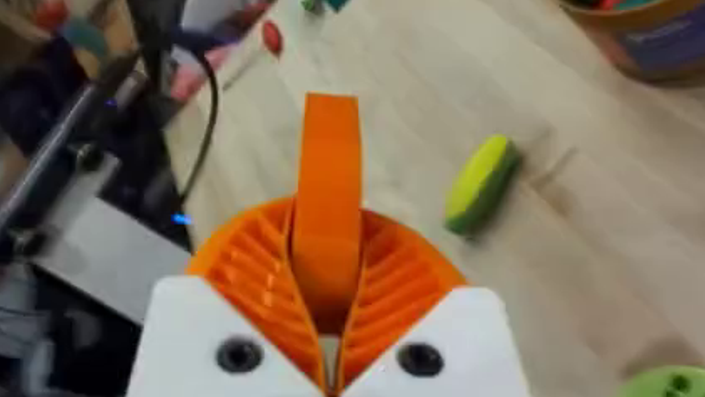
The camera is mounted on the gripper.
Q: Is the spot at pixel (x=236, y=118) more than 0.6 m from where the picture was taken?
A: yes
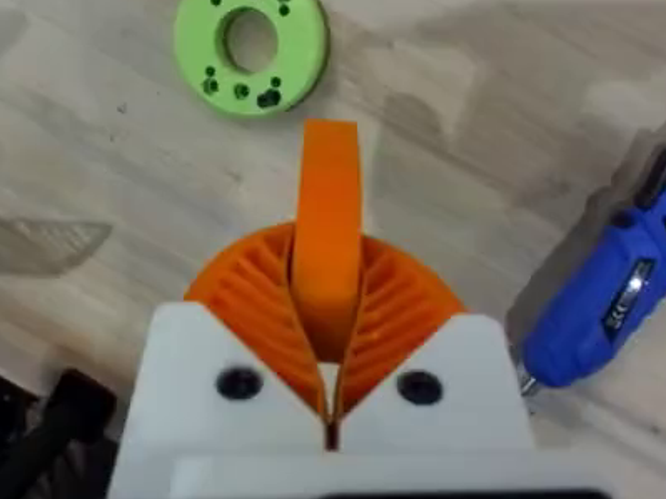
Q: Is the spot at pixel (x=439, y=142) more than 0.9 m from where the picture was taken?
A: no
